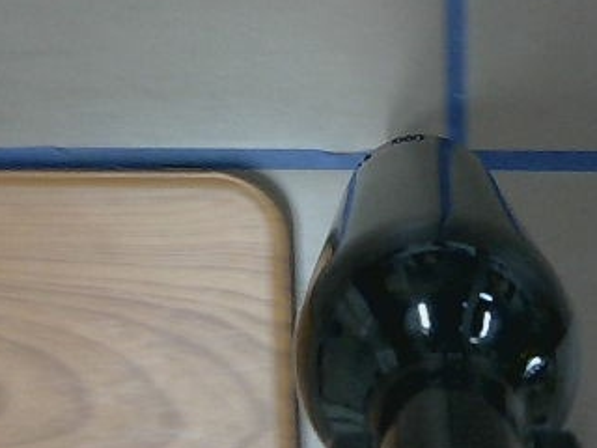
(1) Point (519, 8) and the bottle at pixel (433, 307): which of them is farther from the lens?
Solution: point (519, 8)
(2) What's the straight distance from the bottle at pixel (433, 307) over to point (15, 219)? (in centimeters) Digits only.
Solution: 30.2
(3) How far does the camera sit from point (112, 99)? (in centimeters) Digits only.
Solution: 42.8
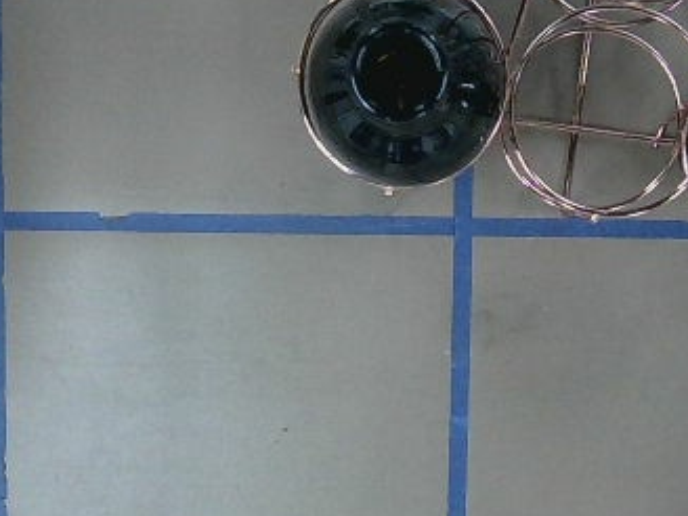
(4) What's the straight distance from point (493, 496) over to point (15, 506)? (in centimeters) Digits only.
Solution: 25.5
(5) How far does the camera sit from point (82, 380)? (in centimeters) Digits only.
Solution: 52.9
